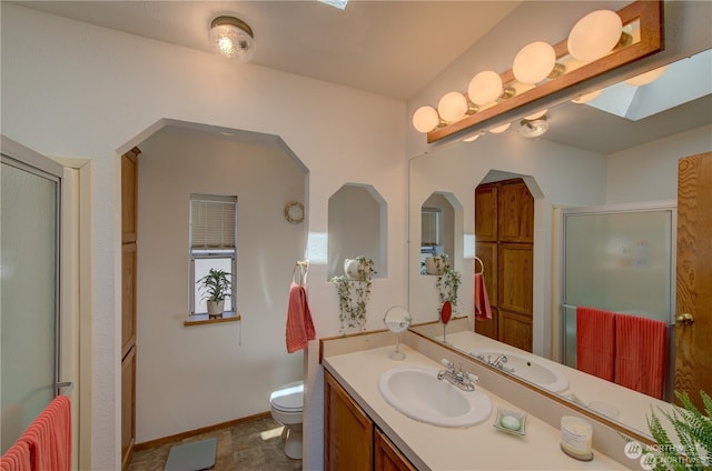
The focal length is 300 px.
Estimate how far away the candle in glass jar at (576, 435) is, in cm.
93.5
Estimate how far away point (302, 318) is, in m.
1.657
